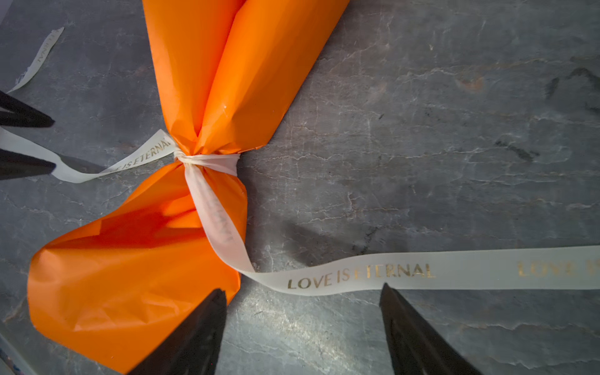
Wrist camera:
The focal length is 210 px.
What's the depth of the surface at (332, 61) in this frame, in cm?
21.4 centimeters
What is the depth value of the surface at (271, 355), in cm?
17.7 centimeters
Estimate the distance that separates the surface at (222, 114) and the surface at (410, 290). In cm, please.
18.8 centimeters
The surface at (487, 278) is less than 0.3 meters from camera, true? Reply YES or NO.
YES
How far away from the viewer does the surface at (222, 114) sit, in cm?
15.4 centimeters
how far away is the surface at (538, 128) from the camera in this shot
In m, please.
0.161 meters
